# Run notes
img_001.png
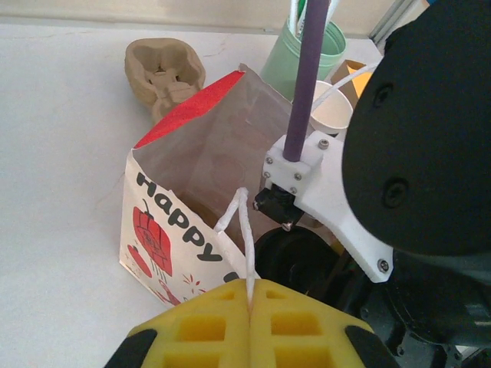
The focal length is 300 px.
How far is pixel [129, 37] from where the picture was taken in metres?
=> 0.544 meters.
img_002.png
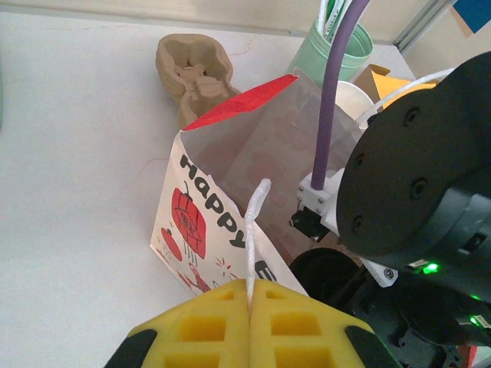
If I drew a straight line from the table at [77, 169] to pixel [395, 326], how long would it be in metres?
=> 0.401 meters.
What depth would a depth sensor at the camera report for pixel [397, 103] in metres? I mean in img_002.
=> 0.107 meters.
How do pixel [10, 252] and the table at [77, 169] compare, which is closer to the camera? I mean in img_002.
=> Pixel [10, 252].
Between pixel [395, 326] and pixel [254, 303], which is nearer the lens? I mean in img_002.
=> Pixel [254, 303].
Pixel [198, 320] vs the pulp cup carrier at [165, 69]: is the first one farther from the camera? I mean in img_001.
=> Nope.
